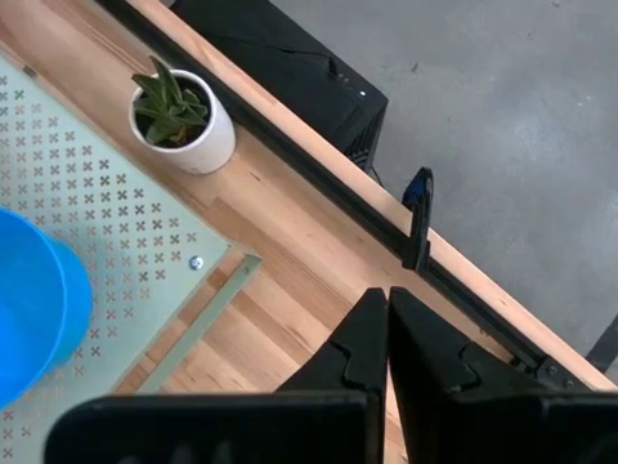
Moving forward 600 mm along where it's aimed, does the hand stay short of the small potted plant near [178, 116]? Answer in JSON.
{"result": false}

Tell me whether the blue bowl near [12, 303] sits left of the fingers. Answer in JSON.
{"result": true}

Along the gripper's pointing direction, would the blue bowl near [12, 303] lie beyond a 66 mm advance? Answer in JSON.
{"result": true}

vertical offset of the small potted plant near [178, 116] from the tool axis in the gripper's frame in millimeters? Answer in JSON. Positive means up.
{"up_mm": 25}

